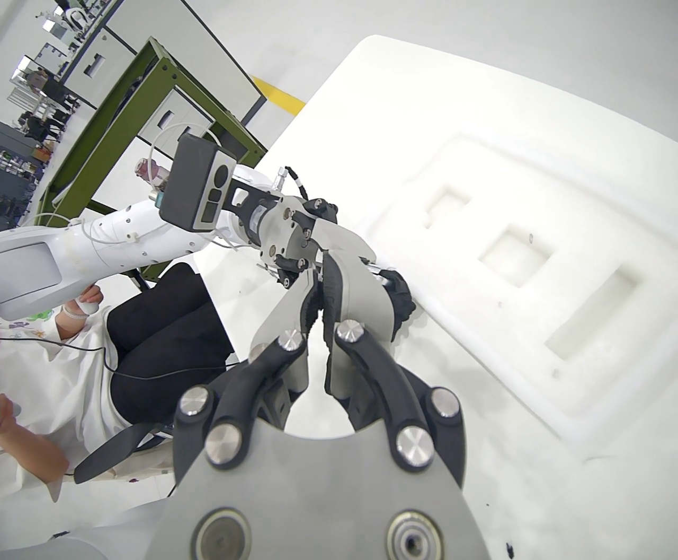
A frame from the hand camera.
Q: Find out if pixel (354,263) is farther than 0.2 metres from the camera
A) Yes
B) No
A: B)
Q: Would pixel (310,182) be more than 0.2 metres from the camera in this shot?
A) No
B) Yes
A: B)
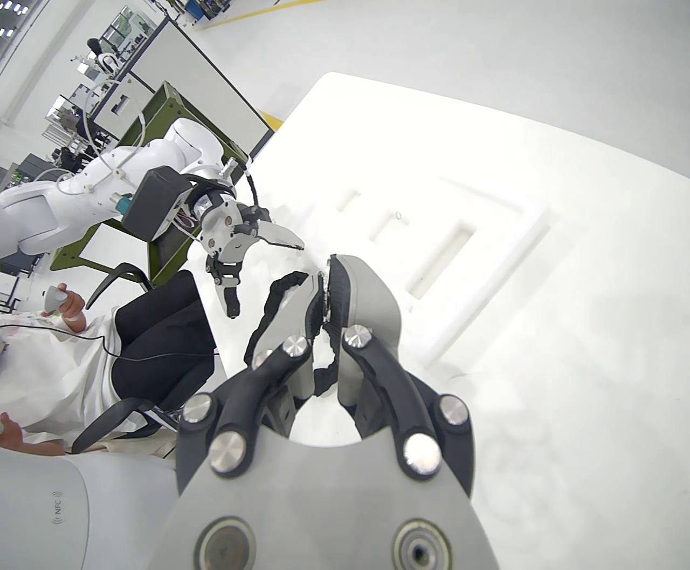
Q: Find out if pixel (437,35) is farther than 1.1 metres from the camera
A) No
B) Yes
A: B)
Q: Would pixel (107,164) be more than 0.5 metres from the camera in this shot?
A) No
B) Yes
A: A)
